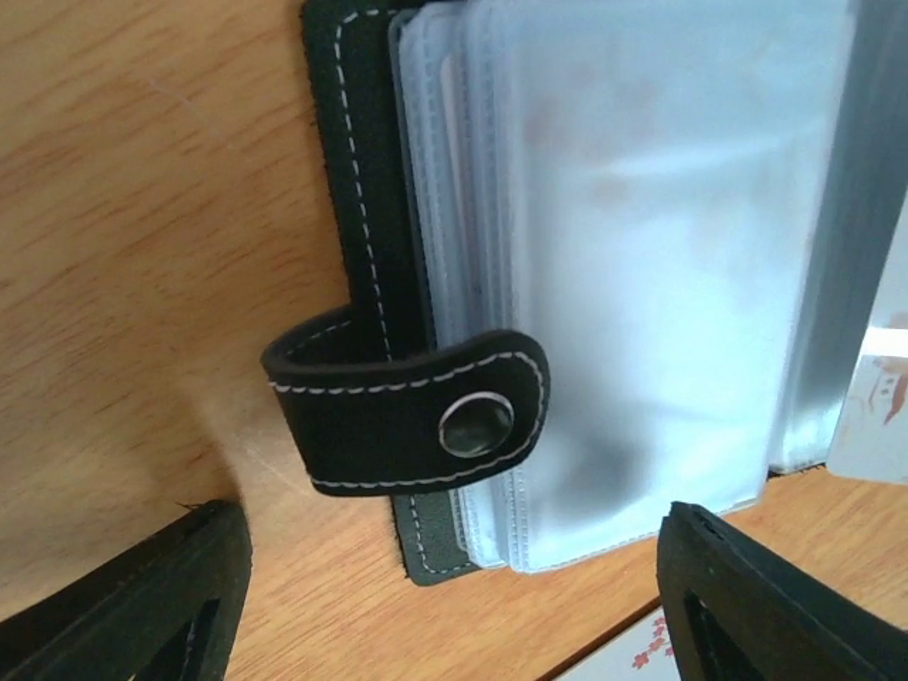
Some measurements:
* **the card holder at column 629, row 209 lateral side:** right
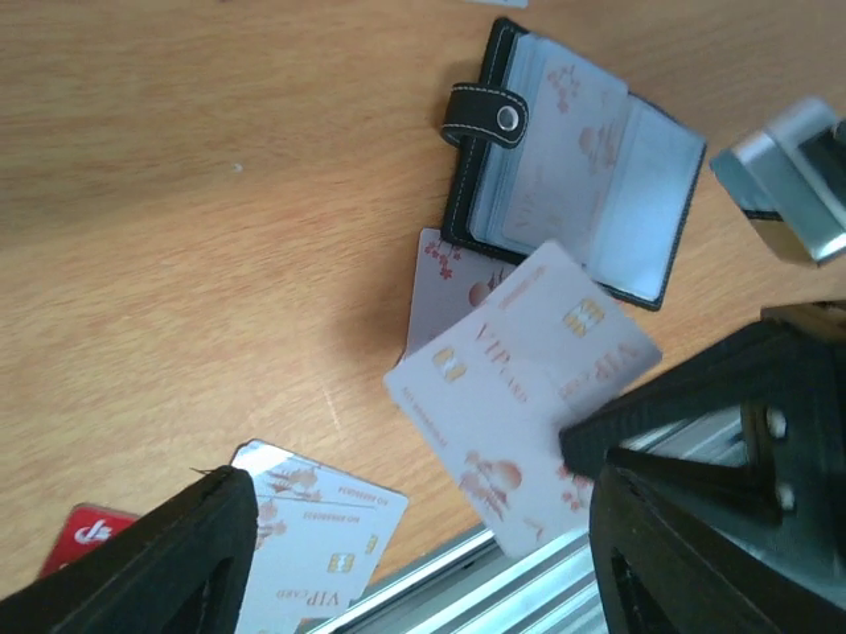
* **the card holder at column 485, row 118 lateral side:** right
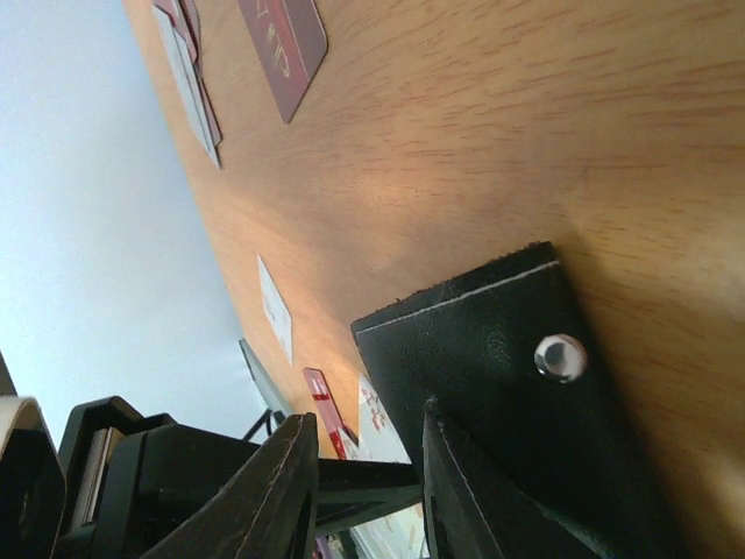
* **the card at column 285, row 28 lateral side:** left
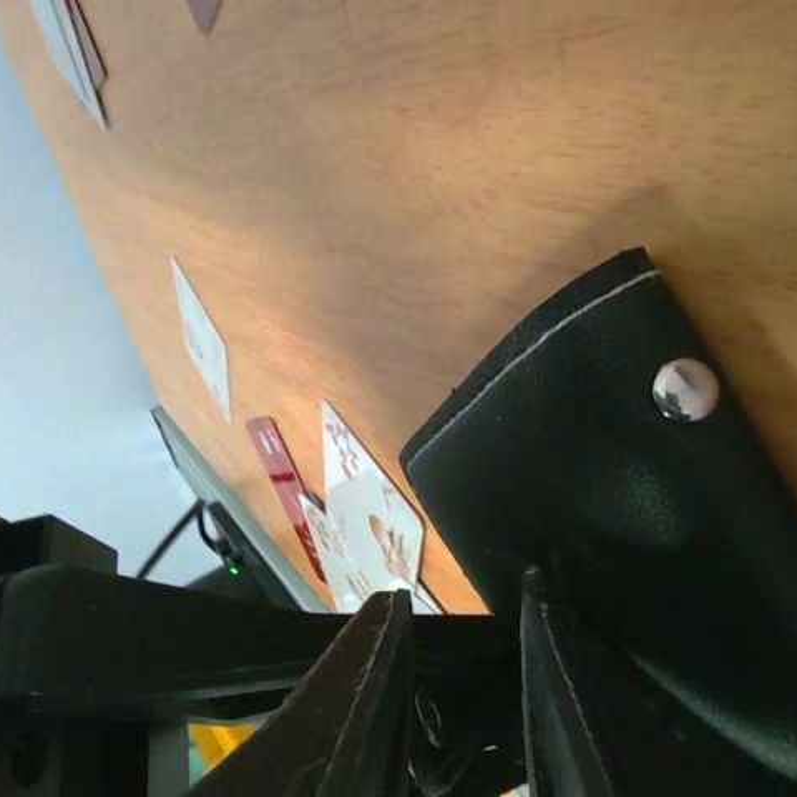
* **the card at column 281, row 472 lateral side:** left
